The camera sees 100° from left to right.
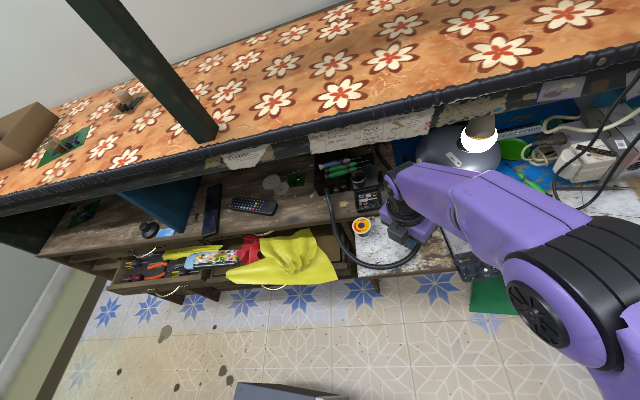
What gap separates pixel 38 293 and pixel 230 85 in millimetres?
2434

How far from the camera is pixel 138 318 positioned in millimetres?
1701

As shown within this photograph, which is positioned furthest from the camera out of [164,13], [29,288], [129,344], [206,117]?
[29,288]

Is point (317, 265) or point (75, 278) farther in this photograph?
point (75, 278)

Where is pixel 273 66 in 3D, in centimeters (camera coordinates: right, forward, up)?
(-10.9, 63.3, 31.4)

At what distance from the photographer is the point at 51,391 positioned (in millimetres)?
1603

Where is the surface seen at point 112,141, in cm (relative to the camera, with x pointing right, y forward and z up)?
(-52.3, 67.9, 14.8)

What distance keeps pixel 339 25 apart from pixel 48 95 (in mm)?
1072

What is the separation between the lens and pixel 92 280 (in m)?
2.03

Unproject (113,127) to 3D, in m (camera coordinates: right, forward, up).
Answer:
(-0.557, 0.727, 0.196)

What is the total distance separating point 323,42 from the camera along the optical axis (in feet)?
2.04

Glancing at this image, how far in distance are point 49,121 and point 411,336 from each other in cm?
157.3

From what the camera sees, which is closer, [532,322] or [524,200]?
[532,322]

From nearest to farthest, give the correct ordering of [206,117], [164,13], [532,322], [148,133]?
1. [532,322]
2. [206,117]
3. [148,133]
4. [164,13]

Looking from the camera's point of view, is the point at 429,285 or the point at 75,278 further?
the point at 75,278

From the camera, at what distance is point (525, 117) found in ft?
2.34

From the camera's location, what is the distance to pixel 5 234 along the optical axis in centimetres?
96.1

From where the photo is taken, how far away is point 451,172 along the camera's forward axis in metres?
0.27

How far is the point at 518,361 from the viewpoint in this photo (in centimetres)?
103.6

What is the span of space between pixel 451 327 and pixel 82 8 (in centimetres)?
143.7

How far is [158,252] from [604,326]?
1.24m

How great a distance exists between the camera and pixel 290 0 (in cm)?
72.6

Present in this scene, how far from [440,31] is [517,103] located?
0.20 metres
